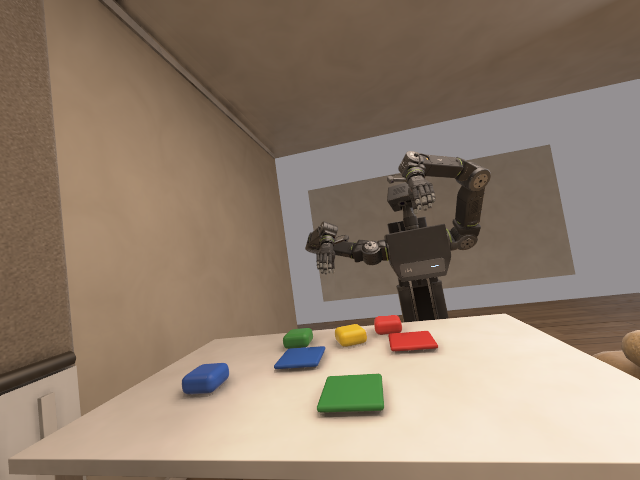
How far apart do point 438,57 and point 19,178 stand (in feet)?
9.53

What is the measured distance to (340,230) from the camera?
6342mm

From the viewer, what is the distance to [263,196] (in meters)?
3.28

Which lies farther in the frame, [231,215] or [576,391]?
[231,215]

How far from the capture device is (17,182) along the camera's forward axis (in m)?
0.88

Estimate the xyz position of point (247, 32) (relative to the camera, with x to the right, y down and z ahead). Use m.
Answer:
(-0.500, -1.432, 1.840)

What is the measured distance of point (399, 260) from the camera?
1.23 meters

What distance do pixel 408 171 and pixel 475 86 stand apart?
2879mm

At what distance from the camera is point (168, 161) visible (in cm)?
173.8

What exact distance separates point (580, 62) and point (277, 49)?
123.04 inches

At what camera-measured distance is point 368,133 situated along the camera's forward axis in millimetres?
3731

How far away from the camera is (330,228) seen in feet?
3.68

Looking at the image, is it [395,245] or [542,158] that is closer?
[395,245]

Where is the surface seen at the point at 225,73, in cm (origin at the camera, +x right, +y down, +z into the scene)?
(-77.9, -137.2, 219.6)

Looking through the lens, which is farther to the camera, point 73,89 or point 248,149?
point 248,149

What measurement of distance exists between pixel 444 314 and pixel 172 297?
5.045 ft

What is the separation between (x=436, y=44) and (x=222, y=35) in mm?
1692

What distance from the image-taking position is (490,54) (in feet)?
7.97

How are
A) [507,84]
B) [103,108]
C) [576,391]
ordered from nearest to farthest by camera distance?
1. [576,391]
2. [103,108]
3. [507,84]

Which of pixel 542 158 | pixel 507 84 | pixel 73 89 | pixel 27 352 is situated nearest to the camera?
pixel 27 352

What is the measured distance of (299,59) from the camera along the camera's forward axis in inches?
84.96

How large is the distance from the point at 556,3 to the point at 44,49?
312.5 centimetres

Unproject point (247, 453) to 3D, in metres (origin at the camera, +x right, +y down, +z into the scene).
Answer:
(-0.121, 0.355, 0.443)
